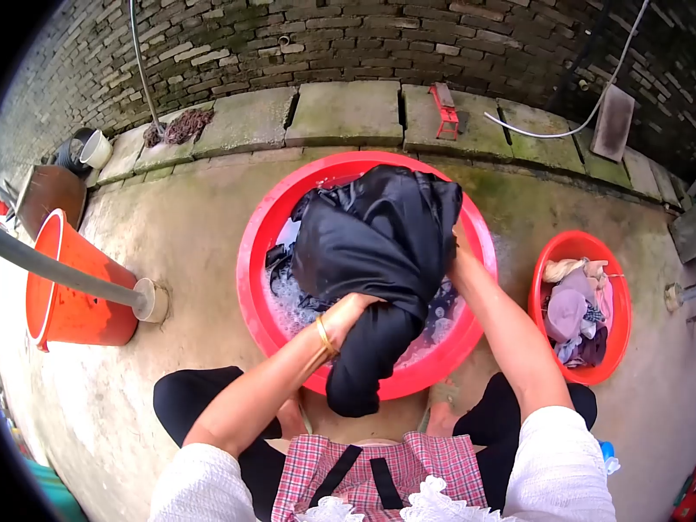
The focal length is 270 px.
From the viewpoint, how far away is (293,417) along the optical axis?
622 millimetres

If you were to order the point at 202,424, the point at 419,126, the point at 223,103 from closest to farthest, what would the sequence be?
the point at 202,424
the point at 419,126
the point at 223,103

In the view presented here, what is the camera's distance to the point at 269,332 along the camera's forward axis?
2.127ft

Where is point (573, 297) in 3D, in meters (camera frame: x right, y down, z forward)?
(0.700, 0.120, 0.615)

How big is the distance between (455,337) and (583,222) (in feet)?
3.129

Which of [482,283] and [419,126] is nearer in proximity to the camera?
[482,283]

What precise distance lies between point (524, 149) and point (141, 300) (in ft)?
5.706

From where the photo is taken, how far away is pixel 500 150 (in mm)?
984

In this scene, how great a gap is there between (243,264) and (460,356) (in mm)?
610

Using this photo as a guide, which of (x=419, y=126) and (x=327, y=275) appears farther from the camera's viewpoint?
(x=419, y=126)

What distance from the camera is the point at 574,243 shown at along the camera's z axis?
0.703 meters

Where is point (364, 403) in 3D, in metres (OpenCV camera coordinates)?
(0.019, 0.203, 0.344)

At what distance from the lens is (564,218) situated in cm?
91.8

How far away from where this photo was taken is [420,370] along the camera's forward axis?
632 mm

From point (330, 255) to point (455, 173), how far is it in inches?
34.23

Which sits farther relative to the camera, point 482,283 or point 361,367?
point 482,283

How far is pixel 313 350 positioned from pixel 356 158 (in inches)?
28.09

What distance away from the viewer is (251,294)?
68.0cm

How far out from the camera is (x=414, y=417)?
2.340ft

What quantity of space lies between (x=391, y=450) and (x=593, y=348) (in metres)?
0.728

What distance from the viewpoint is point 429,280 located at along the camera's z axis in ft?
1.039

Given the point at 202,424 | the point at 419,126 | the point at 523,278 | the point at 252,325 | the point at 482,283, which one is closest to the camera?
the point at 202,424

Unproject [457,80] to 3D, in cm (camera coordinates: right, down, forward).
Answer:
(53.2, -93.7, 107.4)
